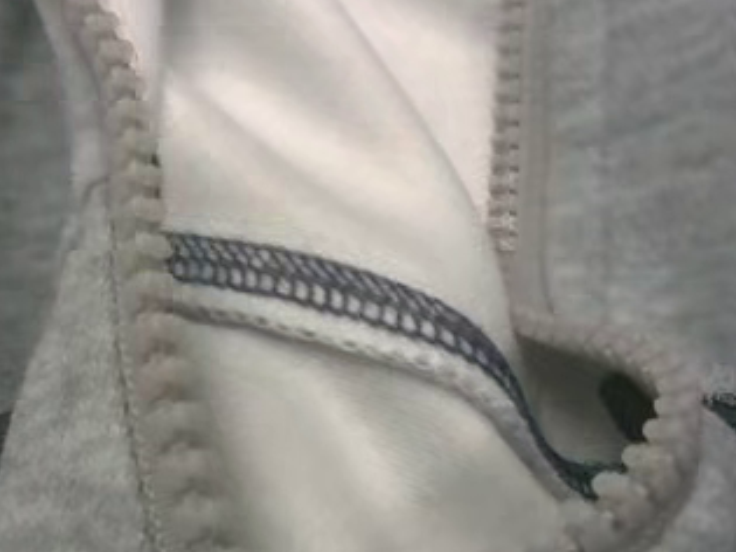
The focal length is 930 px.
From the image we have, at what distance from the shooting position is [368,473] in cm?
7.3

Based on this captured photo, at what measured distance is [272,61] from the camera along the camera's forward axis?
98 millimetres

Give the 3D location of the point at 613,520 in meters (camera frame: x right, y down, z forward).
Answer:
(0.017, 0.017, 0.065)

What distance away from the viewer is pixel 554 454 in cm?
7.7

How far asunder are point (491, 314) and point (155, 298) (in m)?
0.033

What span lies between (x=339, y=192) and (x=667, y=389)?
0.034m

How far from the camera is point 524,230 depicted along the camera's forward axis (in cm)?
10.0

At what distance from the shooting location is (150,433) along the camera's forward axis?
0.061 m

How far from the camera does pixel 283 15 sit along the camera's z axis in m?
0.100

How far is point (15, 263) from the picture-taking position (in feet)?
0.299

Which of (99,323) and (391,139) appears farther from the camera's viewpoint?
(391,139)

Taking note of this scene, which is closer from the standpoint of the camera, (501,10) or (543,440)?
(543,440)

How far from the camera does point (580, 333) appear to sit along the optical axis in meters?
0.087

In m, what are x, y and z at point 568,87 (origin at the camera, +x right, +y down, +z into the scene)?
(0.022, -0.021, 0.109)

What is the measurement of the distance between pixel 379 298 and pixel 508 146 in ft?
0.106

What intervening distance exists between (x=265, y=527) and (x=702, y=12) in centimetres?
7.8

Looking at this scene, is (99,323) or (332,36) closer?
(99,323)

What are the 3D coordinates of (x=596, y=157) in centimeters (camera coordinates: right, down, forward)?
(2.5, -1.3, 10.7)

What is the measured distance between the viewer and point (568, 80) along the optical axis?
0.358 feet

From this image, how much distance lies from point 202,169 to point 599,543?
0.048 meters

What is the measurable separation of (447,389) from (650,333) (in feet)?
0.098
